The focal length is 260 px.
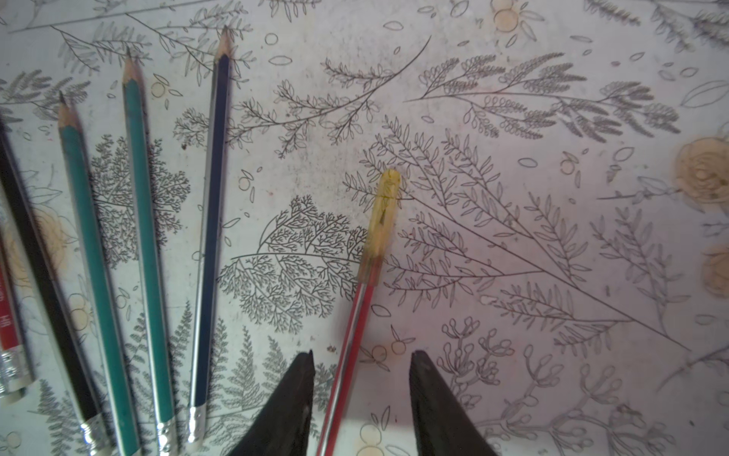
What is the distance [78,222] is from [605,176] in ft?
0.809

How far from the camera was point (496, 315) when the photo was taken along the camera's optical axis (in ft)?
0.370

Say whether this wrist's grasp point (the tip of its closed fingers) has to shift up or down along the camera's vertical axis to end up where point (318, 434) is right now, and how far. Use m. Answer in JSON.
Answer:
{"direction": "down", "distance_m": 0.039}

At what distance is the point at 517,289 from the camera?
0.113 meters

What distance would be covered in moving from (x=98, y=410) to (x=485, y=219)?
201mm

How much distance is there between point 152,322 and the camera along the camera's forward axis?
0.389ft

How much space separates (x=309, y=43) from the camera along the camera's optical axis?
0.124m

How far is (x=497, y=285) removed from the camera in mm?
113

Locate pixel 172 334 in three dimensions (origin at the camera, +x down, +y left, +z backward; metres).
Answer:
(0.050, 0.091, -0.124)

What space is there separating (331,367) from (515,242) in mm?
98

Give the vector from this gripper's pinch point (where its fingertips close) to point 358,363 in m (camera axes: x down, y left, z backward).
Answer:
(0.009, 0.001, -0.021)

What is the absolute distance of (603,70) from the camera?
0.379 ft

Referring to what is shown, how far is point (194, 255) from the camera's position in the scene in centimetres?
12.4

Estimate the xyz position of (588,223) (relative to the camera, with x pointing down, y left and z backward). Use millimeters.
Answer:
(0, -102, -114)

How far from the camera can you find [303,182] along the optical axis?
4.77 inches

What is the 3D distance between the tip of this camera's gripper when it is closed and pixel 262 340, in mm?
53

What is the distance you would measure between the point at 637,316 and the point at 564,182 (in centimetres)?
6.2

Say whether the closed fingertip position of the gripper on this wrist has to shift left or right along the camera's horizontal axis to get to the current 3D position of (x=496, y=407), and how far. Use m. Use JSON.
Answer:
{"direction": "right", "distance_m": 0.059}

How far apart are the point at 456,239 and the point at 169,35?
170 millimetres

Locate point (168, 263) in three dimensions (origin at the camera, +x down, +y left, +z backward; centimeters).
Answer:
(1.8, 9.4, -12.5)

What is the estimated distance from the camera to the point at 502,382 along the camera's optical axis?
11.2cm

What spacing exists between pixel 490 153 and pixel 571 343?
8.5cm
